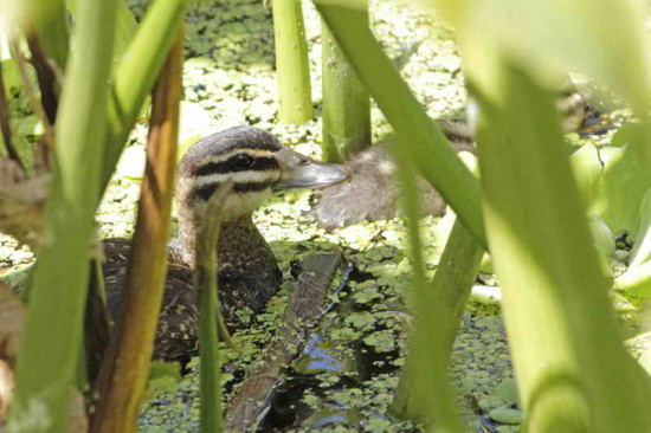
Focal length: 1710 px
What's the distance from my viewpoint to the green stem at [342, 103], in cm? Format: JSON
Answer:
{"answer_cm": 104.7}
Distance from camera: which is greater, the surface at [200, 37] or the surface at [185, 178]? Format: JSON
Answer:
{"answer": "surface at [200, 37]"}
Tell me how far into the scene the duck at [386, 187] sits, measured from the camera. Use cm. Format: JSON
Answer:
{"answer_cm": 104.5}
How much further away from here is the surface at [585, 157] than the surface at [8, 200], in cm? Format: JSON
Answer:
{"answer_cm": 42.1}
